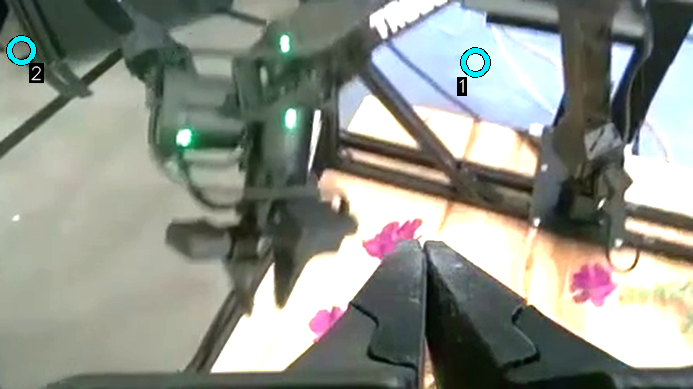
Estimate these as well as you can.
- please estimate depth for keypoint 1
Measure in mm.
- 2328 mm.
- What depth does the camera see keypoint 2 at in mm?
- 2503 mm.
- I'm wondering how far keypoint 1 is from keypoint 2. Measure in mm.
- 2116 mm.
